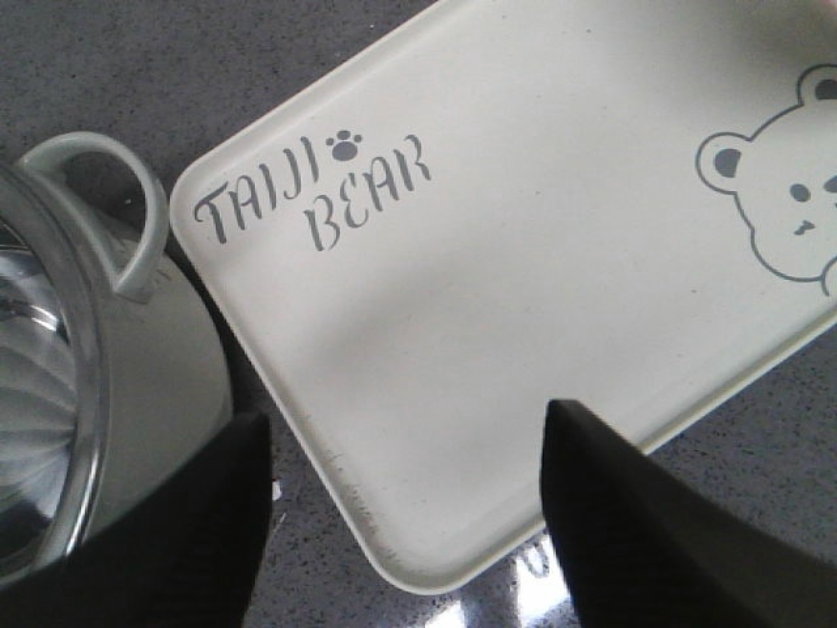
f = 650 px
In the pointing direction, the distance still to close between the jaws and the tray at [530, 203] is 24.8 centimetres.
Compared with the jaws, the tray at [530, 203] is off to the right.
